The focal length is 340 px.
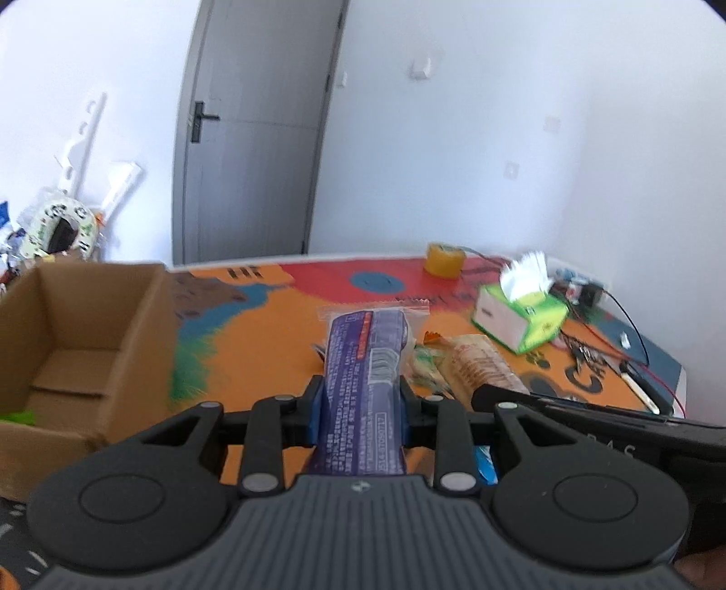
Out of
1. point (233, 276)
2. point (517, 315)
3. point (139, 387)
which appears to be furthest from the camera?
point (233, 276)

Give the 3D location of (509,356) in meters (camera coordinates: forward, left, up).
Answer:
(0.423, -0.202, -0.072)

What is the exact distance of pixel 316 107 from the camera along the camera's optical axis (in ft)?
5.83

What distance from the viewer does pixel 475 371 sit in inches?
7.67

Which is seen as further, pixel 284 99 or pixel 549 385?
pixel 284 99

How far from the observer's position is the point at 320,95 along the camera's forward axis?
5.732ft

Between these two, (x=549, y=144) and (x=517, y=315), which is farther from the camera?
(x=549, y=144)

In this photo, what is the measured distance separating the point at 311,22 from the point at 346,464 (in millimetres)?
2207

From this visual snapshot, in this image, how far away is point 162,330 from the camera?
9.38 inches

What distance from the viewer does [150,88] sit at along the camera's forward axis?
122.6 centimetres

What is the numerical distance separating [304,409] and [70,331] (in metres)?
0.32

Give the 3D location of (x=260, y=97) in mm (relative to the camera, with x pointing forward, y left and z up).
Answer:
(1577, 559, 1148)

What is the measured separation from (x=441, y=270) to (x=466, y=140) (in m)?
0.65

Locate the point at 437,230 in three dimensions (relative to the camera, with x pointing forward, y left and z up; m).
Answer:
(1.207, -0.283, 0.268)

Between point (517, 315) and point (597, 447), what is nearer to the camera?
point (597, 447)

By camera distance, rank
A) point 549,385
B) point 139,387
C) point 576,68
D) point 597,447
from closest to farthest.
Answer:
point 597,447 → point 139,387 → point 549,385 → point 576,68

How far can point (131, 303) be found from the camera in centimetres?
26.5

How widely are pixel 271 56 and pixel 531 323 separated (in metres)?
1.92

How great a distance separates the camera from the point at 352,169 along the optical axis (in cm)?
164.5

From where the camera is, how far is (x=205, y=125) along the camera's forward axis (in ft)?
4.91

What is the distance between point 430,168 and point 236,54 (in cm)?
127.2

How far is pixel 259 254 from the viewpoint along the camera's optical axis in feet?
6.72

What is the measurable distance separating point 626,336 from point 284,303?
25.56 inches
